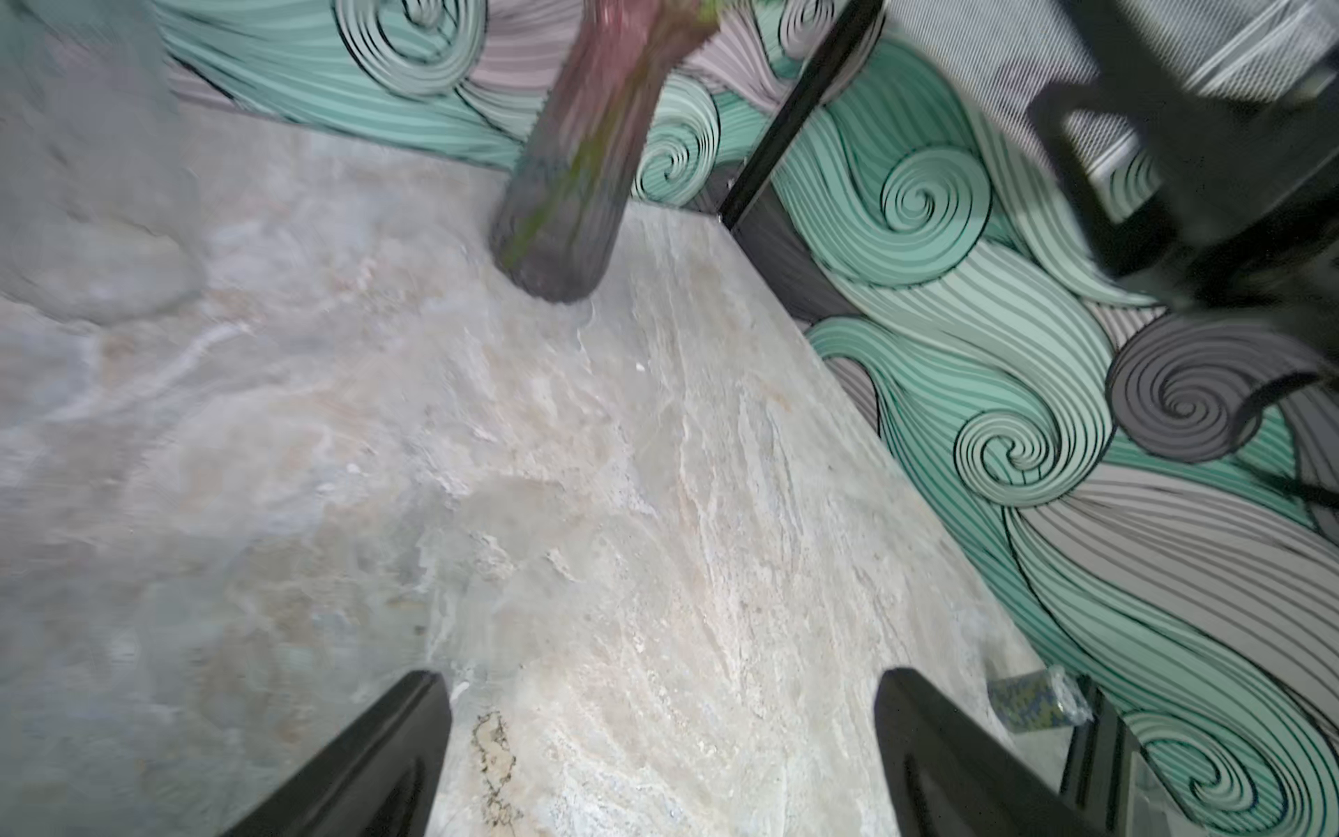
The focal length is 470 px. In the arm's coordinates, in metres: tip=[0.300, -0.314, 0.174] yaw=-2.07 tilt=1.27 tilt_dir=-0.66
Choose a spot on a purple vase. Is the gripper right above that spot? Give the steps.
Purple vase: at (560, 213)
Spot straight below the gripper: (474, 804)
Error right in the image ≈ -0.044 m (measured parallel to the ground, though from here the point appears right of the landing spot)
Error up in the image ≈ 0.337 m
Image right, in the arm's axes = (cos(yaw), sin(yaw)) = (cos(-2.07), sin(-2.07)) = (-0.479, -0.878)
Image up, in the arm's axes = (-sin(yaw), cos(yaw)) = (0.878, -0.479)
Move = error right × image right + error up × image up = -0.044 × (-0.479, -0.878) + 0.337 × (0.878, -0.479) = (0.317, -0.123) m
Target = tip + move = (0.300, -0.314) + (0.317, -0.123) = (0.617, -0.437) m
Length of the move = √(0.317² + (-0.123)²) = 0.340 m
Lined up (within 0.02 m)? 0.340 ≥ 0.02, so no
